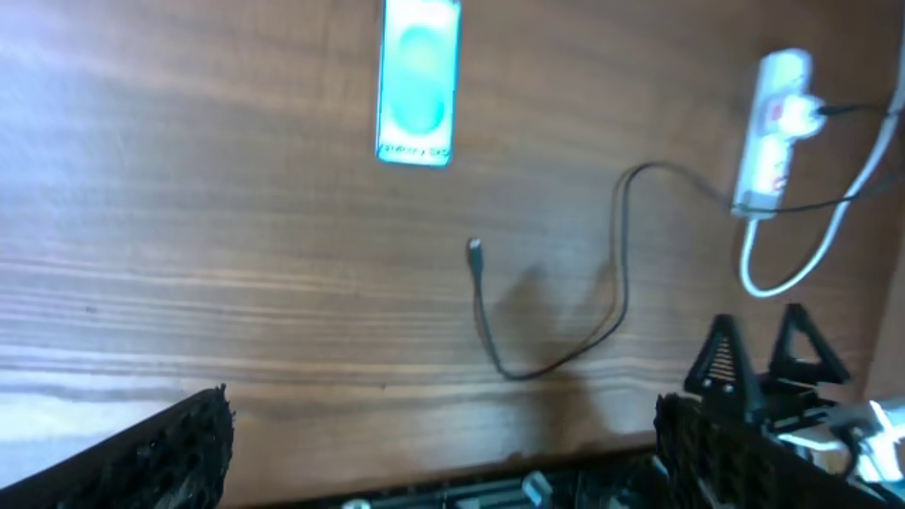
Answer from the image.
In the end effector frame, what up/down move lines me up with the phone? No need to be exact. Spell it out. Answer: up six centimetres
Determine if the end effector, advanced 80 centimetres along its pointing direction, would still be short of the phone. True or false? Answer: false
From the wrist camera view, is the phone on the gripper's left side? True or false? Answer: true
